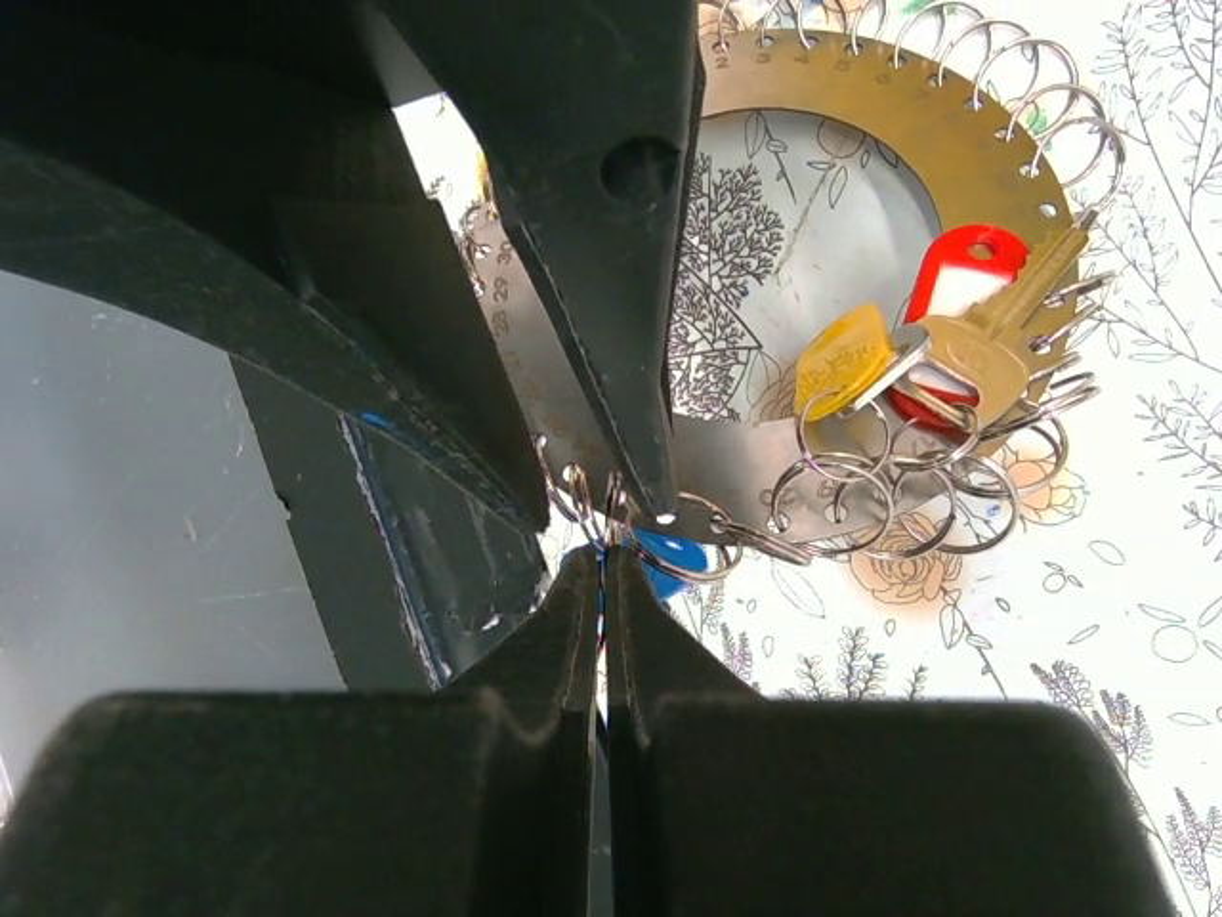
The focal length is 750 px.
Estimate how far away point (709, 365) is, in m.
0.23
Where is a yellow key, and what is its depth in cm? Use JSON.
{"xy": [846, 358], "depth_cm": 14.7}
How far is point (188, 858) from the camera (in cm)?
3.0
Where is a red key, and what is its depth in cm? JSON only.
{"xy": [969, 262], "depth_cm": 15.5}
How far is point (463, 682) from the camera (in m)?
0.08
